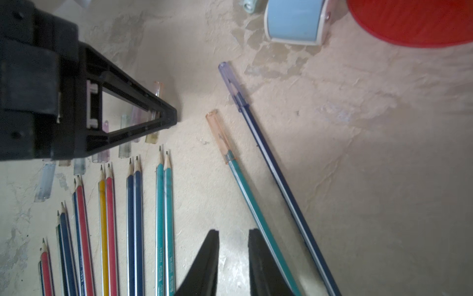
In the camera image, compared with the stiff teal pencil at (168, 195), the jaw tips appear lower.
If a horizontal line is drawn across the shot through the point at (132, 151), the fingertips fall below it.
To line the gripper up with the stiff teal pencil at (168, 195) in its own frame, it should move 64 millimetres left and 23 millimetres down.
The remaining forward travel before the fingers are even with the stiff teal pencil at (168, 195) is 61 millimetres.
